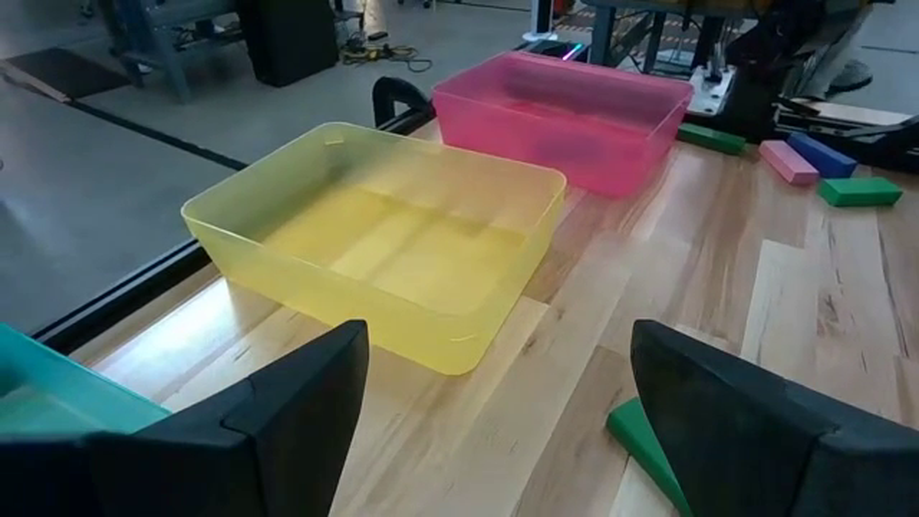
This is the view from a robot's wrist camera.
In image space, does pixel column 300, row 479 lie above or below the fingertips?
Below

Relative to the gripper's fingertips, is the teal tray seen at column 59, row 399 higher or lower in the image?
Lower

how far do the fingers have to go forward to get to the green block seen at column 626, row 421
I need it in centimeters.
~12.4 cm

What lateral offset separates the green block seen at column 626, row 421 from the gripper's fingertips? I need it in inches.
Right: 3.3 in

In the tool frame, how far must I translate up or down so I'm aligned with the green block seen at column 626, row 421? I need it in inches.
Down: 4.8 in

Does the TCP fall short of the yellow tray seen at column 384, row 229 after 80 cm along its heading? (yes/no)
No

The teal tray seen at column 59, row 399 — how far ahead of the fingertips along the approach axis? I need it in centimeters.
~15.1 cm

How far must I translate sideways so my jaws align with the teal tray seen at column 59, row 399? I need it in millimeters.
Left: 271 mm

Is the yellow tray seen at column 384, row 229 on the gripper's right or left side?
Left

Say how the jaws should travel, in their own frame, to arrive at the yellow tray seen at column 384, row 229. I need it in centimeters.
Left: 8.5 cm, then down: 6.4 cm, then forward: 32.5 cm

